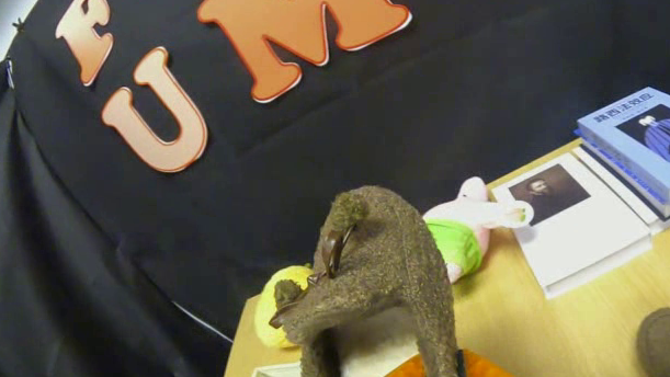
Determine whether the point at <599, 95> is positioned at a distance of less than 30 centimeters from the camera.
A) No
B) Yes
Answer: A)
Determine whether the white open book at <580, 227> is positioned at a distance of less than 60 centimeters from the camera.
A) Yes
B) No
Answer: A)
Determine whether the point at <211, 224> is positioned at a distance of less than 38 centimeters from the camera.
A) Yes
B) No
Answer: B)
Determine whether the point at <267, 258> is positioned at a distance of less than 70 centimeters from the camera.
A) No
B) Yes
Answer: A)
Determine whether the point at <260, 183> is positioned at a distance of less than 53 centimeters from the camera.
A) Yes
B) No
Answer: B)
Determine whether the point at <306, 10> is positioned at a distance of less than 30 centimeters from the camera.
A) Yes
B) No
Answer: B)
